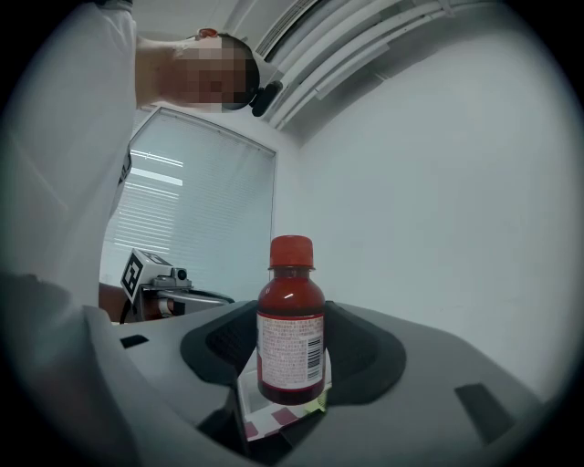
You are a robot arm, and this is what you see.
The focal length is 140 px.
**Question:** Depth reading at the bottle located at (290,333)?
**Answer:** 67 mm

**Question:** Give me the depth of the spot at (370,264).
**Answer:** 642 mm

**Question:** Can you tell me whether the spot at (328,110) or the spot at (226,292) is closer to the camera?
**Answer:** The spot at (226,292)

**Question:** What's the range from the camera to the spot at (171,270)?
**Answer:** 190 mm

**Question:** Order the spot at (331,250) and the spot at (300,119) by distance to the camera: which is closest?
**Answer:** The spot at (331,250)

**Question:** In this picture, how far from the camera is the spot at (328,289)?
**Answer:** 811 mm

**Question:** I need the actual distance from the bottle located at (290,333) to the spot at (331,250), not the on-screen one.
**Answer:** 817 mm

